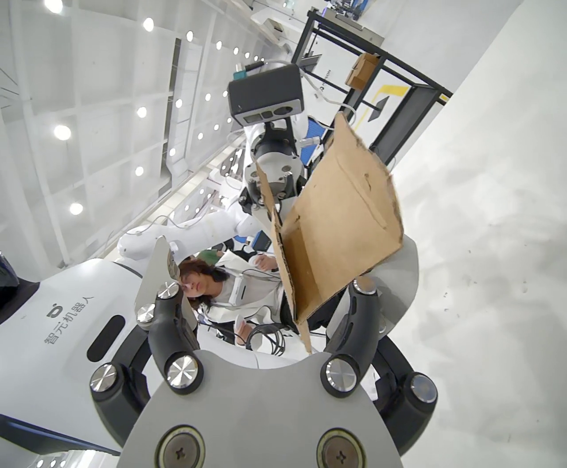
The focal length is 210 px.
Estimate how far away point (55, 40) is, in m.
2.167
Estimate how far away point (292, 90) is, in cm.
18.1
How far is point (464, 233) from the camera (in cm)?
28.4
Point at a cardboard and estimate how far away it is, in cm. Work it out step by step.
Position in the image: (366, 62)
Edges: (353, 87), (370, 54)
Apparent span = sqrt((370 - 353)^2 + (87 - 54)^2) = 37 px
Real span: about 17.7 cm
Depth = focal length * real span / apparent span = 210 * 17.7 / 37 = 100.5 cm
